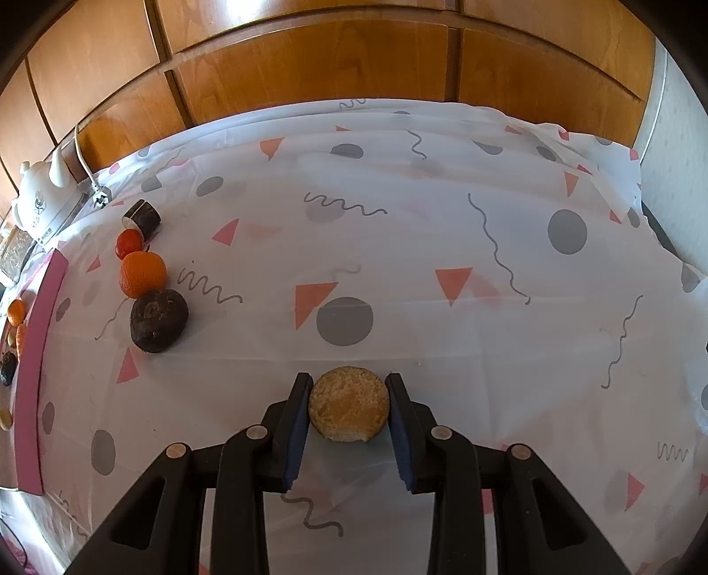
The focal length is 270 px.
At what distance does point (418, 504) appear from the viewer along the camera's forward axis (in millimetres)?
92

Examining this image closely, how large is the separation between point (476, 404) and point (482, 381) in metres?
0.012

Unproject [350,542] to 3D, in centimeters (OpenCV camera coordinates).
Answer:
(0.1, 10.0, 8.5)

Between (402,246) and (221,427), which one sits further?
(402,246)

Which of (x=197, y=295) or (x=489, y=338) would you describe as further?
(x=197, y=295)

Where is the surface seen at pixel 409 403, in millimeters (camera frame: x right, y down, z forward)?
(22, 34, 92)

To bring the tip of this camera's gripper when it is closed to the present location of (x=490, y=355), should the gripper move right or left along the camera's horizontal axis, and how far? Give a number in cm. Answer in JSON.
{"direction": "right", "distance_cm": 7.2}

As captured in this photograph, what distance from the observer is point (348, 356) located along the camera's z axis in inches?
5.23

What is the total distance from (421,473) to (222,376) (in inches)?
4.39

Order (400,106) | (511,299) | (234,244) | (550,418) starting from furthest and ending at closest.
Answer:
(400,106), (234,244), (511,299), (550,418)

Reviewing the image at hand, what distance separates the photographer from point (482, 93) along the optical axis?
243 mm

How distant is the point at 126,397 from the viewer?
12.5 centimetres

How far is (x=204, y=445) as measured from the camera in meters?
0.112

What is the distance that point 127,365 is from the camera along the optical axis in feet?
0.449

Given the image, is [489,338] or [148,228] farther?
[148,228]

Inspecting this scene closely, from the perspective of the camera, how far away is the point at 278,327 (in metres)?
0.145

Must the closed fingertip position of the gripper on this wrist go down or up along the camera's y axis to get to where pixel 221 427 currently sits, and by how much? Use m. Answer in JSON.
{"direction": "down", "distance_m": 0.023}

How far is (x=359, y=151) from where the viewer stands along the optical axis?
0.700 feet

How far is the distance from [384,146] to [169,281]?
21.0cm

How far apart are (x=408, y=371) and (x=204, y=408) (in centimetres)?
10.7

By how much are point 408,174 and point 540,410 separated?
0.628 feet

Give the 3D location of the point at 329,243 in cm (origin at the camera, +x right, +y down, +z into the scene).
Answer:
(-1.2, -4.3, 17.5)

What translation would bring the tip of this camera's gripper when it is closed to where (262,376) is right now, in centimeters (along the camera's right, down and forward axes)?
(-4.4, -0.2, 0.1)

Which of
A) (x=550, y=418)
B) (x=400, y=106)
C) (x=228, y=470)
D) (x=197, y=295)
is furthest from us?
(x=400, y=106)

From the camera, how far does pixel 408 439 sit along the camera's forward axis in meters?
0.075

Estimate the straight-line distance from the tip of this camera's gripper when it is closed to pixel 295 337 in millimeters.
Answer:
38
